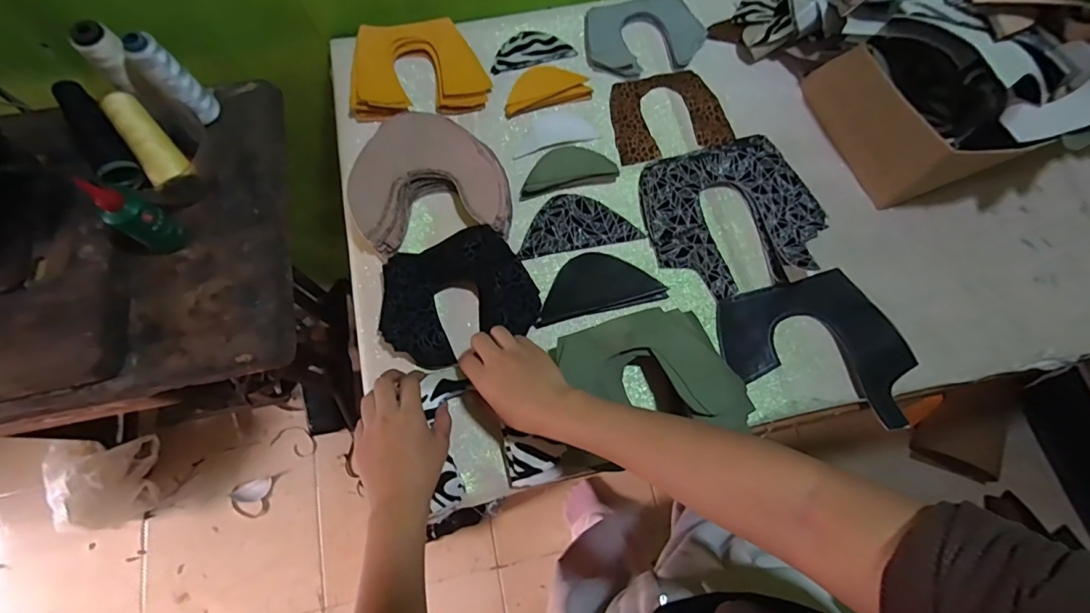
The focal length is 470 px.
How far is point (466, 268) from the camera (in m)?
0.501
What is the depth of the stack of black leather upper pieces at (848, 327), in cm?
50.5
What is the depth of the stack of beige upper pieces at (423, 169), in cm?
55.2
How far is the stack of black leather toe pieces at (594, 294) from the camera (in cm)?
53.0
